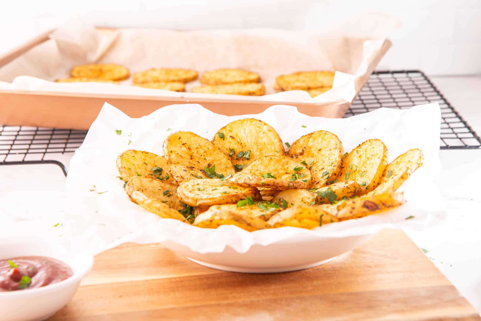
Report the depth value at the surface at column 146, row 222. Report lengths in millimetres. 503 mm.
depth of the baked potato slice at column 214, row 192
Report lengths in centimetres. 52.8 cm.
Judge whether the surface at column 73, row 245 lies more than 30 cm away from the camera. Yes.
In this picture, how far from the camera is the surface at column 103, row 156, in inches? 23.9 in.
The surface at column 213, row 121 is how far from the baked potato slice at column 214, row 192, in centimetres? 16.6 cm.
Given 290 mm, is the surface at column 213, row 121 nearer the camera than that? No.
